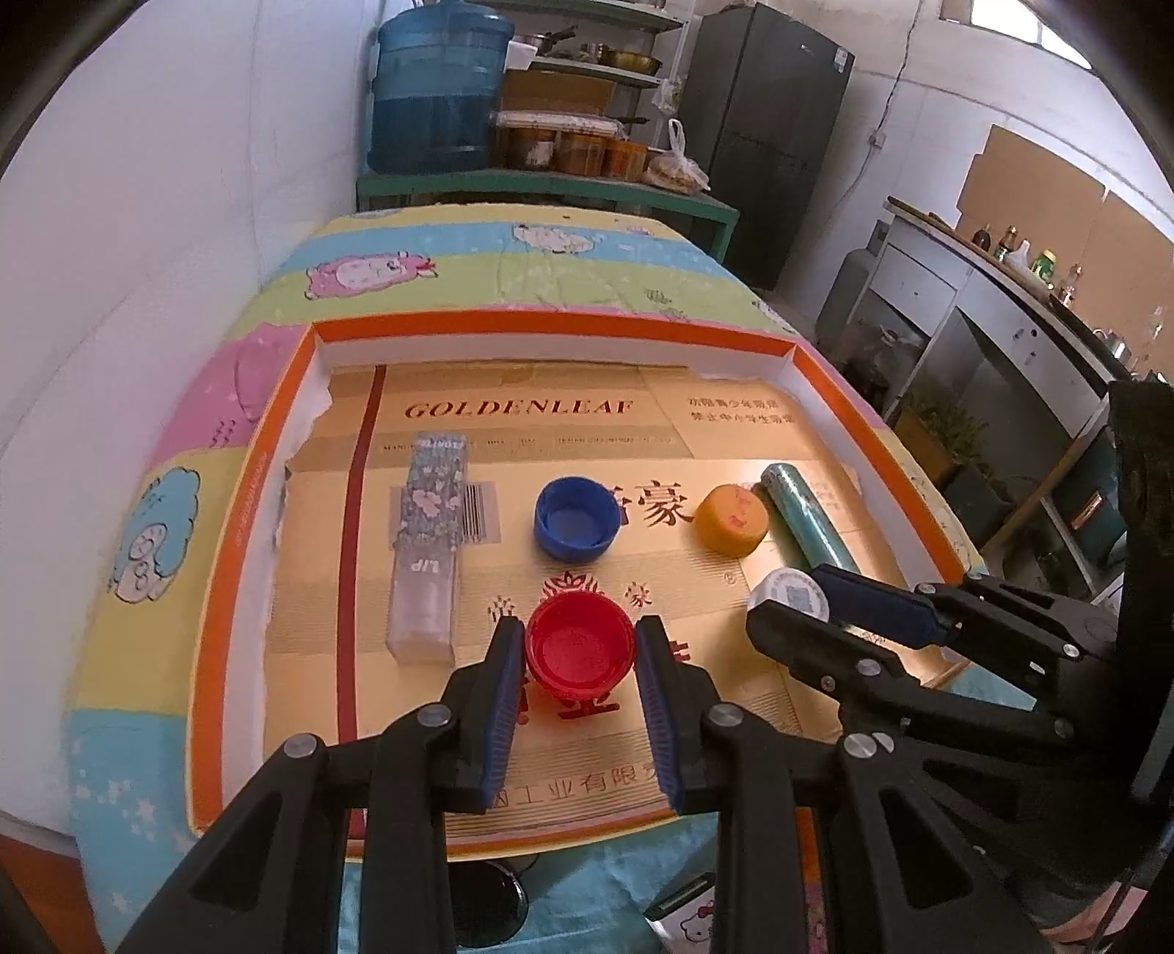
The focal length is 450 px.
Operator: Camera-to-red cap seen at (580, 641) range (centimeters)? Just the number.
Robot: 12.4
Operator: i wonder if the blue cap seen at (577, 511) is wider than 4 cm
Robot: no
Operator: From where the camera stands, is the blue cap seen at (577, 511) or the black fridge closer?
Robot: blue cap
